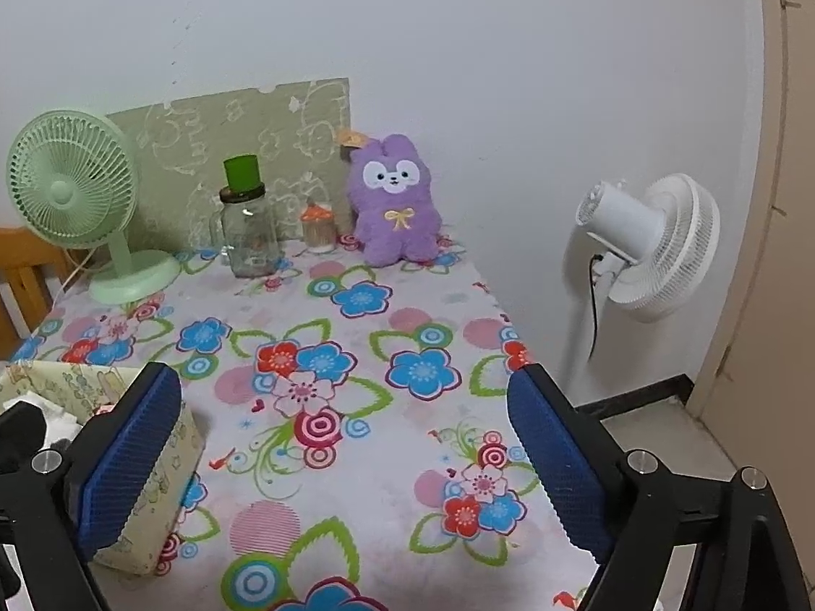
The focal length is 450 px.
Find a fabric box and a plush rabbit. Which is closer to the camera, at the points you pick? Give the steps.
Fabric box: at (79, 389), depth: about 35.6 cm
Plush rabbit: at (388, 186), depth: about 68.8 cm
Depths: 35.6 < 68.8
Closer: fabric box
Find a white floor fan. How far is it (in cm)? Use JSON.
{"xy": [662, 238], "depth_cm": 63.5}
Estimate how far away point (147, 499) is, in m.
0.265
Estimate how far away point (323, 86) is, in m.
0.722
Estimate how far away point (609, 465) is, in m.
0.069
